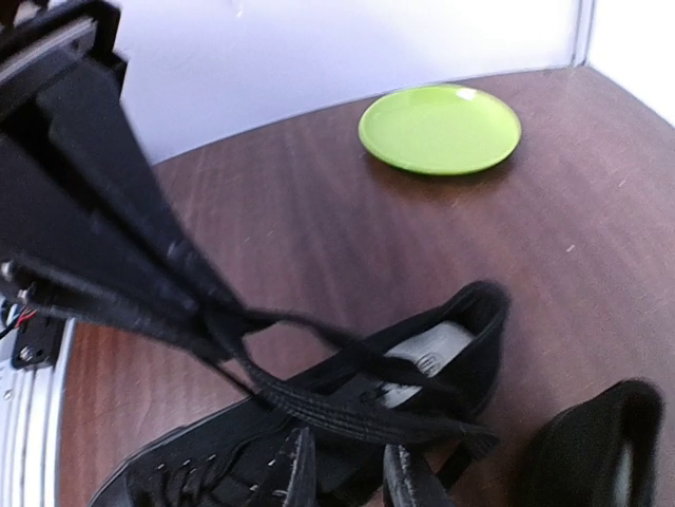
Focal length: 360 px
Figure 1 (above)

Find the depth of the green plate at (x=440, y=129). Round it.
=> 0.33 m
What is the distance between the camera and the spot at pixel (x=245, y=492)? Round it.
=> 0.12 m
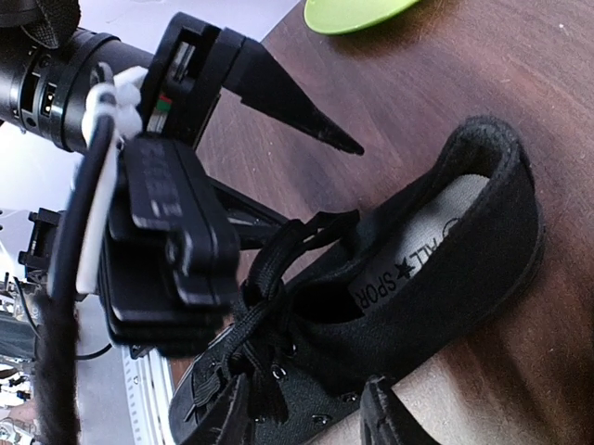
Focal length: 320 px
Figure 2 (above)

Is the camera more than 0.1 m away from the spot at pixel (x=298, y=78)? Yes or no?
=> yes
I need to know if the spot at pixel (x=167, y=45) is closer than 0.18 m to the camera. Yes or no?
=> yes
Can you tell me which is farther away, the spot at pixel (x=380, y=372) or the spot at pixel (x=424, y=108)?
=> the spot at pixel (x=424, y=108)
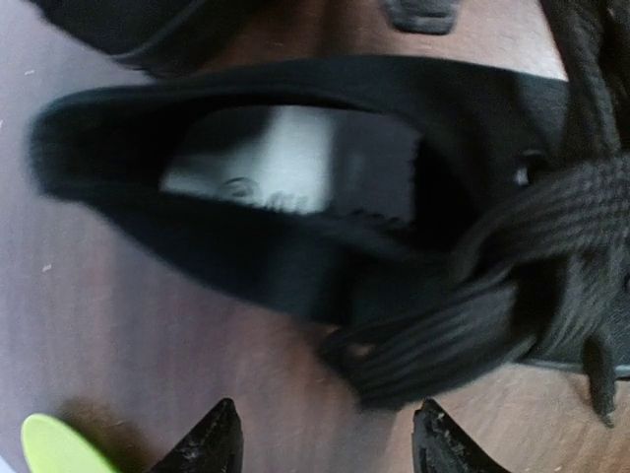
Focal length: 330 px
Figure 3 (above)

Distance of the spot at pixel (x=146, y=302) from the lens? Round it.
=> 0.13 m
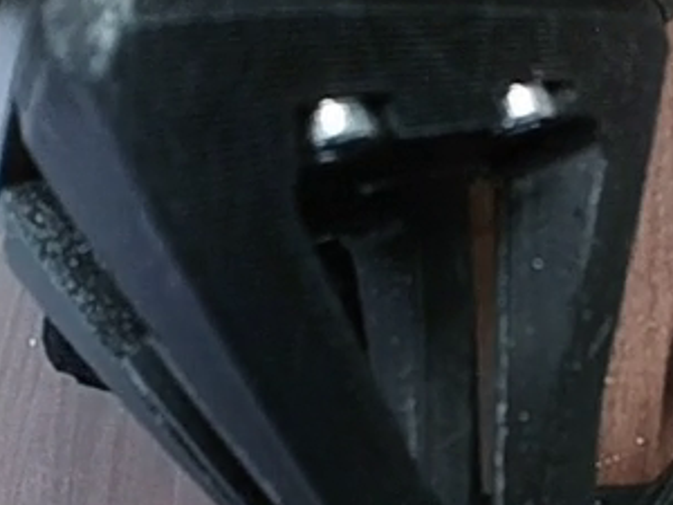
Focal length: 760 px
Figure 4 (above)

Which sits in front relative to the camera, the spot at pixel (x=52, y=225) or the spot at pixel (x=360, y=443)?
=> the spot at pixel (x=360, y=443)
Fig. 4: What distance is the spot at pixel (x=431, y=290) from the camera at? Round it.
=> 0.08 m
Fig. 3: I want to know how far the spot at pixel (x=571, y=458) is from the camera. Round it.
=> 0.10 m
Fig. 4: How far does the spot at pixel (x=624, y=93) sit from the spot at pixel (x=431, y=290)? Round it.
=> 0.03 m
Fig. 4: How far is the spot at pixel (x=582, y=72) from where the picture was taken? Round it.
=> 0.07 m
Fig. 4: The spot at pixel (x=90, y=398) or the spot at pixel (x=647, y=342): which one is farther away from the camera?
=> the spot at pixel (x=90, y=398)
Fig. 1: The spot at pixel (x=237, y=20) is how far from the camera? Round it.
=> 0.35 m
